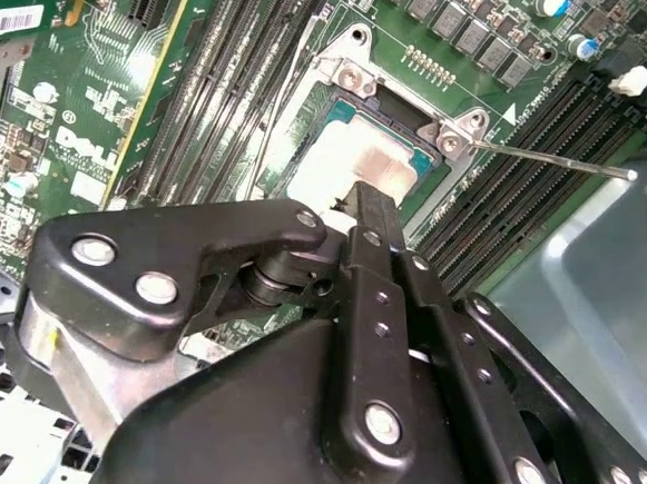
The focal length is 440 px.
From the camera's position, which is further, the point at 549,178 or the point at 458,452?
the point at 549,178

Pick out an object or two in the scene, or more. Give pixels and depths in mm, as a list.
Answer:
- thin lever (558,160): 127 mm

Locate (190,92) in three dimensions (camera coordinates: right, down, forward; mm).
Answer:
(-50, -57, 169)

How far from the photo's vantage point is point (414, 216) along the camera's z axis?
19.4cm

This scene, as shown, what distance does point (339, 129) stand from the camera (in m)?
0.17

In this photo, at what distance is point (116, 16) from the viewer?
15.9 centimetres

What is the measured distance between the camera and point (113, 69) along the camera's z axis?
0.17 metres

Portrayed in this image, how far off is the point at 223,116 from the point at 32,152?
0.09 m

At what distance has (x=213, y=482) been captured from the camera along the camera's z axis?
0.05 m

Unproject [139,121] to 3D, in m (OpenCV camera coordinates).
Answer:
(-0.061, -0.040, 0.147)

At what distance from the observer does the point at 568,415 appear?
0.09m

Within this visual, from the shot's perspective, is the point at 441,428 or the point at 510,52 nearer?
the point at 441,428

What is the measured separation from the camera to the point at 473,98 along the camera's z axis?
16.7 centimetres

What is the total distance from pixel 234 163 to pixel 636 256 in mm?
159

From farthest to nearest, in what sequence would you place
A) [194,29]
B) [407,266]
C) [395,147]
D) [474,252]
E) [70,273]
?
[474,252]
[395,147]
[194,29]
[407,266]
[70,273]

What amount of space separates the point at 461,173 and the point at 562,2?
68mm

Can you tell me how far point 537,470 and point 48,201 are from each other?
0.703ft

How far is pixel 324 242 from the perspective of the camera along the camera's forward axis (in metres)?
0.12
